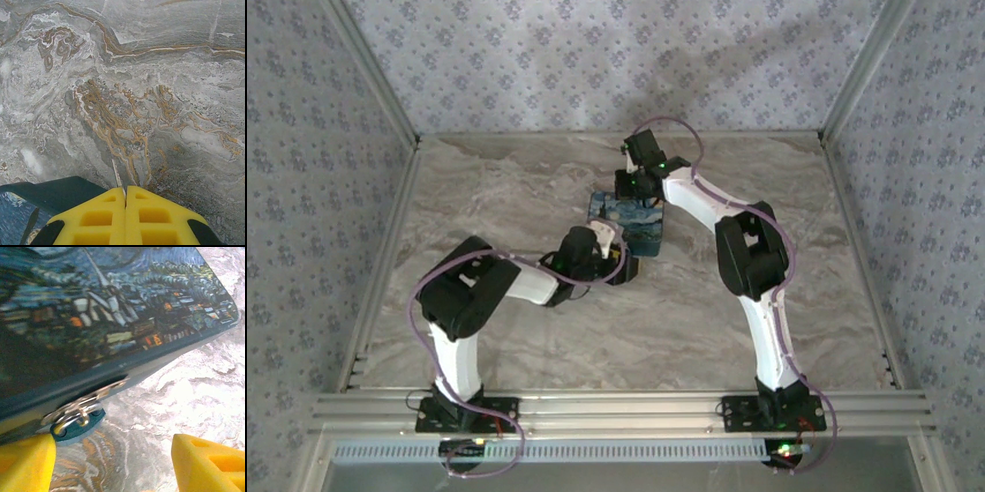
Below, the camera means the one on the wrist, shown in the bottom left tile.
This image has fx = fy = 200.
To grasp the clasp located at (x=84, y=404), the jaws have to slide left.
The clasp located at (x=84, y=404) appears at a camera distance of 0.079 m.
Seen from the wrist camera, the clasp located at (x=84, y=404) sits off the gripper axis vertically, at 0.025 m up.
